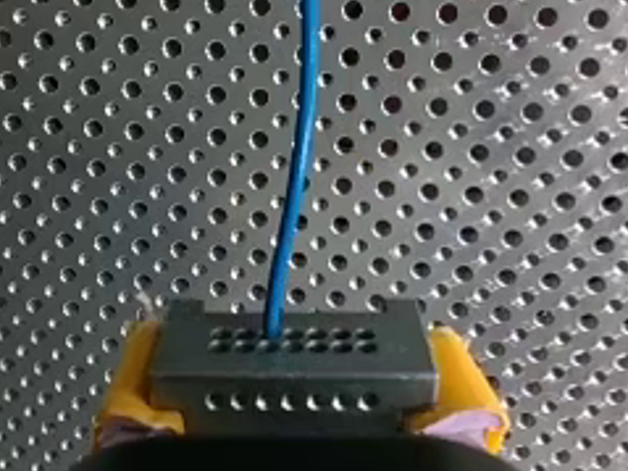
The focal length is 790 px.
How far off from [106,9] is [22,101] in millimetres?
63

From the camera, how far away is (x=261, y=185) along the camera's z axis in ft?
1.247

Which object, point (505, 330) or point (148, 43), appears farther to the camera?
point (505, 330)

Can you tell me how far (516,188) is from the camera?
0.364m

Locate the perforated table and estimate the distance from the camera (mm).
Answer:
(574,164), 360 mm

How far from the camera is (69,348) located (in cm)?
42.6

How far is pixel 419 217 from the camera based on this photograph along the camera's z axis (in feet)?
1.228

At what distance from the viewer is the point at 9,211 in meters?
0.396

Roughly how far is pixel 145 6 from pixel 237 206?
0.101 meters

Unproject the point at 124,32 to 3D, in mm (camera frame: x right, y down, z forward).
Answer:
(-85, -91, 354)

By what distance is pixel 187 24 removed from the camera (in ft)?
1.150

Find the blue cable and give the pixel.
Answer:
(308, 98)

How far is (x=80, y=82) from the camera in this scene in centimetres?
36.6

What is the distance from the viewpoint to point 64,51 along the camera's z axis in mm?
360

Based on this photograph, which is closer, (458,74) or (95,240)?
(458,74)

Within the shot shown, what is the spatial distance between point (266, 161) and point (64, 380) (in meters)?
0.176

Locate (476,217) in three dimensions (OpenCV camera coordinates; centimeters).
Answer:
(7.6, -0.9, 37.2)

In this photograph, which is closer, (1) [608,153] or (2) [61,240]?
(1) [608,153]

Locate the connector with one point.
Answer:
(292, 359)

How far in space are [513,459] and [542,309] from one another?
8.8 cm
